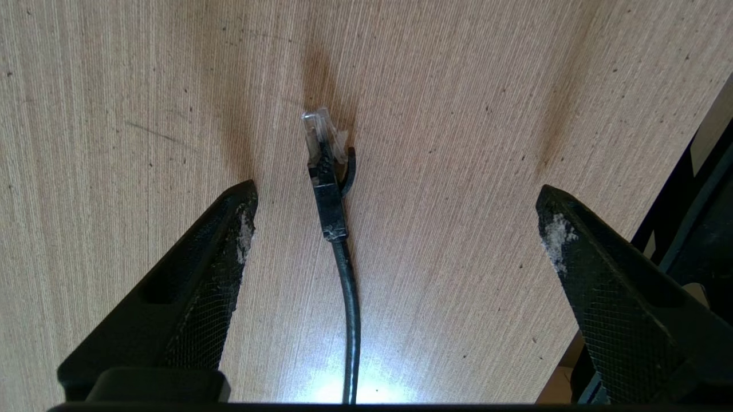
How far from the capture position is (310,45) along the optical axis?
0.350ft

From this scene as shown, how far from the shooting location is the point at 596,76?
116 millimetres

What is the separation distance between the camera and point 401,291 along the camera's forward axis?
15.2 cm

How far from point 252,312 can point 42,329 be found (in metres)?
0.09

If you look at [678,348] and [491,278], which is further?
[491,278]

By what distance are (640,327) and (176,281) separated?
0.09 m

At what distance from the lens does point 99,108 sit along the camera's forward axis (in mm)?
111

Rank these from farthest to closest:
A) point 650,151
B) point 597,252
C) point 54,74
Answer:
point 650,151 > point 54,74 > point 597,252

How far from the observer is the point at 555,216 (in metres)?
0.10

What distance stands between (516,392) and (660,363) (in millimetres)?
139

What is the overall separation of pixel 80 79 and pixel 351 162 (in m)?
0.08

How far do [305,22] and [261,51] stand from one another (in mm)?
15

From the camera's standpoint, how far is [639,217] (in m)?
0.14

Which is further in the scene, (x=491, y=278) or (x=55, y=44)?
(x=491, y=278)

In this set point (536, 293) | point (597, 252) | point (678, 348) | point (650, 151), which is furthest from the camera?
point (536, 293)

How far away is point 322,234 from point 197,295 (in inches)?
2.62

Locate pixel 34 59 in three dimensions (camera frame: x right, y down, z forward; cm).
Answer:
(-9.2, -4.2, 10.3)

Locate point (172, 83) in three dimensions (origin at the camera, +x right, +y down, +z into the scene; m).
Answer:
(-0.056, -0.037, 0.109)

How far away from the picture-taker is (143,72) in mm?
107

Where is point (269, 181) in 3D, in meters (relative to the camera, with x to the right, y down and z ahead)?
(-0.032, -0.010, 0.126)

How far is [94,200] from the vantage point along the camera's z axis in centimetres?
12.5

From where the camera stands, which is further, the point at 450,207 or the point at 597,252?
the point at 450,207

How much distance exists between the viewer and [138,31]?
0.10 m
